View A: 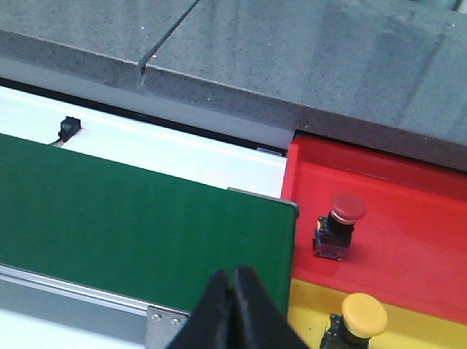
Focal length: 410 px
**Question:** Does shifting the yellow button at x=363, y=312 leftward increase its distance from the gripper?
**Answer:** no

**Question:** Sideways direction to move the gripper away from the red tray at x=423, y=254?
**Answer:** left

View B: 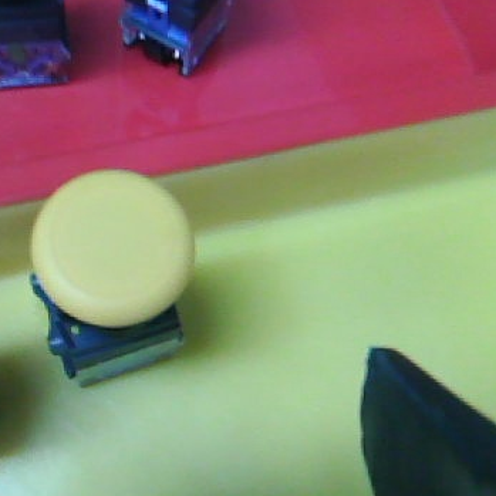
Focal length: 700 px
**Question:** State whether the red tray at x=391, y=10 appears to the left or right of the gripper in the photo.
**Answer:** right

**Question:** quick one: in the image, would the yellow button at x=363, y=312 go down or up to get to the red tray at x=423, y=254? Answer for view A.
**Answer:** up

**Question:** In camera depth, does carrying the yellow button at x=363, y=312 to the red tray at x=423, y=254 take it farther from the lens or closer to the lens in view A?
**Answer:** farther

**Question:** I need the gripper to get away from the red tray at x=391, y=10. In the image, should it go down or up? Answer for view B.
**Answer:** down

